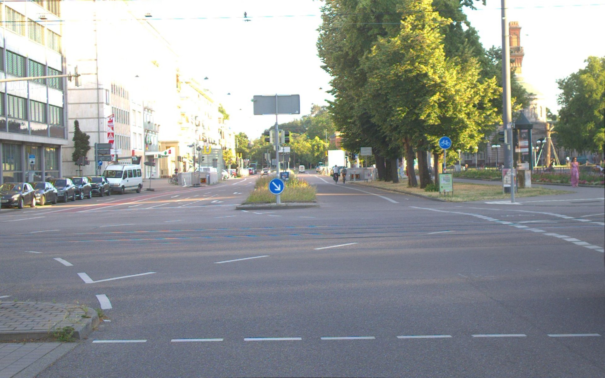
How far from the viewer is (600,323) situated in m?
11.0

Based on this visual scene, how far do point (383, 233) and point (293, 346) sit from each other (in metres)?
14.3

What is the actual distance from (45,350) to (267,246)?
11316mm

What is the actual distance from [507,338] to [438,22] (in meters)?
50.6

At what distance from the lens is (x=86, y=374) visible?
841cm

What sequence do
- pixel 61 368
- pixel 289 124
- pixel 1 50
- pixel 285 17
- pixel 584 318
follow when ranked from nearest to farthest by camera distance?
pixel 61 368, pixel 584 318, pixel 285 17, pixel 289 124, pixel 1 50

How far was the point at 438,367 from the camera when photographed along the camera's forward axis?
28.4 feet

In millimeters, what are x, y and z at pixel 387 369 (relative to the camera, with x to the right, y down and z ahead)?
(686, 1452, 8540)

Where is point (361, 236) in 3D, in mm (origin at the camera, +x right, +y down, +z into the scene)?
(1289, 1084, 22878)

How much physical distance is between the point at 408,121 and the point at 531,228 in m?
36.5

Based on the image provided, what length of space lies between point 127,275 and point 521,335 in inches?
290

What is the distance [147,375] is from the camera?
8336 mm

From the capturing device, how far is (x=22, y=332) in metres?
10.0

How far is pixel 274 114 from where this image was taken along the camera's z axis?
4620 centimetres

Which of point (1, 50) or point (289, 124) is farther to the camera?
point (1, 50)

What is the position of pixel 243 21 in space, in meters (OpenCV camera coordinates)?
(-1.52, -4.34, 28.77)

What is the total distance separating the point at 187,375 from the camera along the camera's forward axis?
27.5 ft

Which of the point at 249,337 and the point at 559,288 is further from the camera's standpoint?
the point at 559,288

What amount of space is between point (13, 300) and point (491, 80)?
170ft

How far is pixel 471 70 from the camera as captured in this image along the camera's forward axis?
60418mm

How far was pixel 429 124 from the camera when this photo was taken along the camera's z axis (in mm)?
60867

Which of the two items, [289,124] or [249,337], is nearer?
[249,337]

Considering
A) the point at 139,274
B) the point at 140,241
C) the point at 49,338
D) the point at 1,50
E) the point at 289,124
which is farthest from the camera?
the point at 1,50
